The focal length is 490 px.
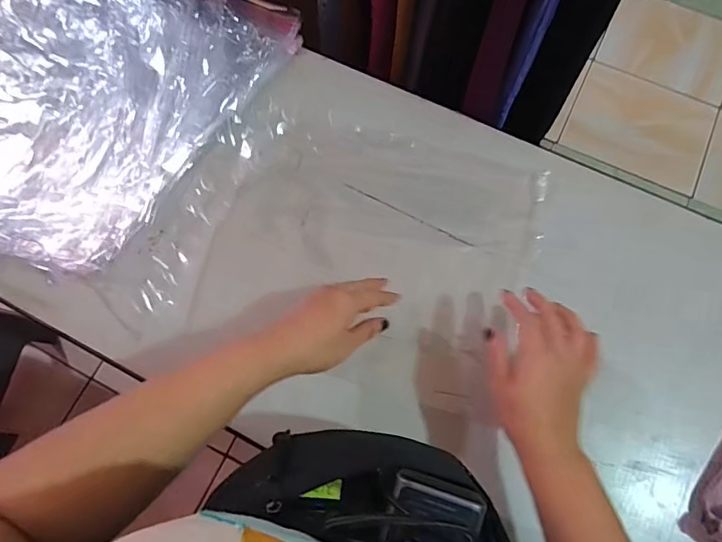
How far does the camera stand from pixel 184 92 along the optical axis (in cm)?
58.7

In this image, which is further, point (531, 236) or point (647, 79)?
point (647, 79)

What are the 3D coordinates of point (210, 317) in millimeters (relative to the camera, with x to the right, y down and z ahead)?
(-161, 50, 523)

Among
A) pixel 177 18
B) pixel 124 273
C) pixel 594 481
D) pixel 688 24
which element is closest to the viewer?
pixel 594 481

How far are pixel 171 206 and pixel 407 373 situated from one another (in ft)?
1.067

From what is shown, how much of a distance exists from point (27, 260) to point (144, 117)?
20.8 centimetres

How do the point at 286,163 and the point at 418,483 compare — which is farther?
the point at 286,163

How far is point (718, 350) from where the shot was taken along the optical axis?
1.692 ft

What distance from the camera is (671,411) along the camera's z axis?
497mm

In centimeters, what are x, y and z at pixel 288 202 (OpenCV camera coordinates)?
(-8.4, -8.0, 56.7)

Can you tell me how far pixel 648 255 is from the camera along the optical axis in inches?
21.29

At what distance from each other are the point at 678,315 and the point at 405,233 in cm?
30.7

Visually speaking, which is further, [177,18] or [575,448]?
[177,18]

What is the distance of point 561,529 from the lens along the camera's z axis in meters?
0.354

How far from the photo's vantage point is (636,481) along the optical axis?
1.561 ft

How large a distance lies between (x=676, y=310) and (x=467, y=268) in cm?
22.9

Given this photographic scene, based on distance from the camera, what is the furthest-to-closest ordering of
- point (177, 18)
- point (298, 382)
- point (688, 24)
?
point (688, 24) > point (177, 18) > point (298, 382)

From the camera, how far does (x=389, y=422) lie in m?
0.492

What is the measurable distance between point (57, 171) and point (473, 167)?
1.576 ft

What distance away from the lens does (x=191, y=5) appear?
0.620m

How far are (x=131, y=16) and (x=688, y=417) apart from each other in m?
0.799

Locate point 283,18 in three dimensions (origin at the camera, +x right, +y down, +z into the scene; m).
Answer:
(-0.100, -0.328, 0.630)

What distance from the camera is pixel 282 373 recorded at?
0.387 m
